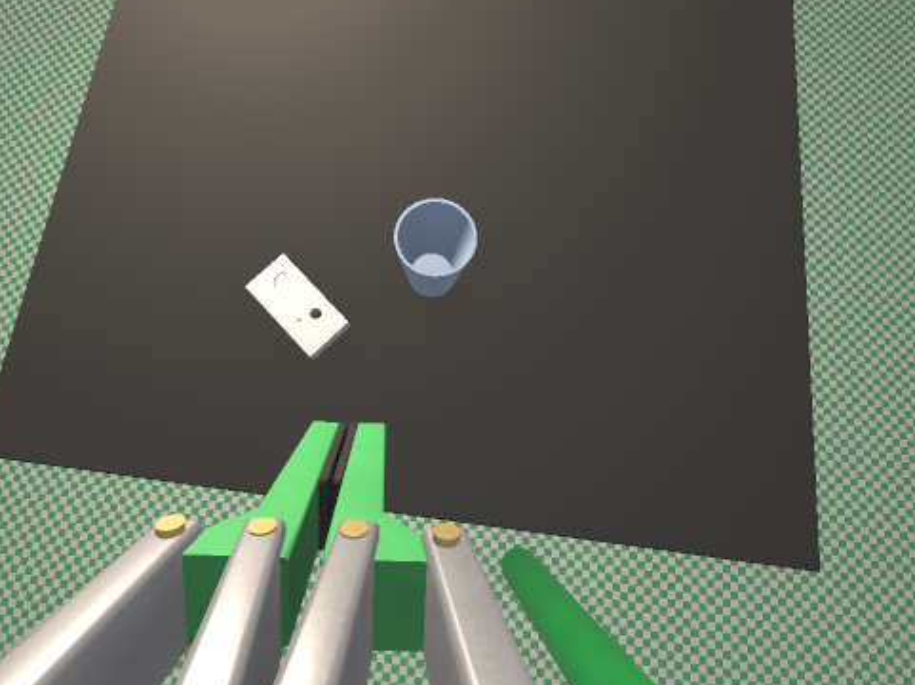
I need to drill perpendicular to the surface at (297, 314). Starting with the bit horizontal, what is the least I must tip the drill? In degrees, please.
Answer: about 90°
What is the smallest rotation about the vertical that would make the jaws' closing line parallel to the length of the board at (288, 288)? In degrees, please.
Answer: about 44°
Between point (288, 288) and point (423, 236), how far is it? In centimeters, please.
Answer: about 15.4 centimetres
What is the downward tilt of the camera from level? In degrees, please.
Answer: about 79°
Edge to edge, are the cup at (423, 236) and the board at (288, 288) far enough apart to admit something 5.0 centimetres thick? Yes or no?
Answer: yes
